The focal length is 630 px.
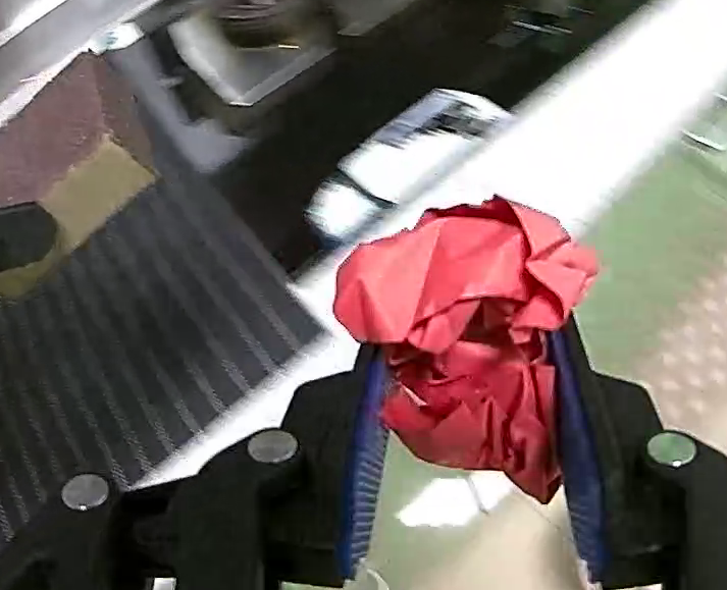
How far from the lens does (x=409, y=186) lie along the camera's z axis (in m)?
0.41

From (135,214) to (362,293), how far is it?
39.6 centimetres

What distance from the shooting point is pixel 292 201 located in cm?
42.7

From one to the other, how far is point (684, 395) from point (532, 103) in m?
0.84

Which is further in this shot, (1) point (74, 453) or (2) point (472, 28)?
(2) point (472, 28)

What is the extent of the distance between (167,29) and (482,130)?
352mm

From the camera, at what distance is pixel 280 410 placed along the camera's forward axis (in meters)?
0.36

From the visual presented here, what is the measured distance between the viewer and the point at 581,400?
0.09 m

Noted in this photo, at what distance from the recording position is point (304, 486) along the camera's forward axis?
8.4 centimetres

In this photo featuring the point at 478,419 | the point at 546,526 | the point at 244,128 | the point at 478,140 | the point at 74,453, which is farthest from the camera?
the point at 546,526

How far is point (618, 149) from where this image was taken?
39.6 centimetres

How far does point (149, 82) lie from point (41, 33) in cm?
18.2

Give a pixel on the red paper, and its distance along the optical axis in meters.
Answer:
[466,322], 0.110 meters

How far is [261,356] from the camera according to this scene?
0.38 m

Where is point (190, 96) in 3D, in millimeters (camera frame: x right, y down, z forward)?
(-154, -165, 510)

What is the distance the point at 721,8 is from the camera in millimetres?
441

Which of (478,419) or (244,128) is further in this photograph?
(244,128)

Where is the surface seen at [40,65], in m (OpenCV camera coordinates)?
(-0.373, -0.233, 0.604)

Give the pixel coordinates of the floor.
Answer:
(670,332)
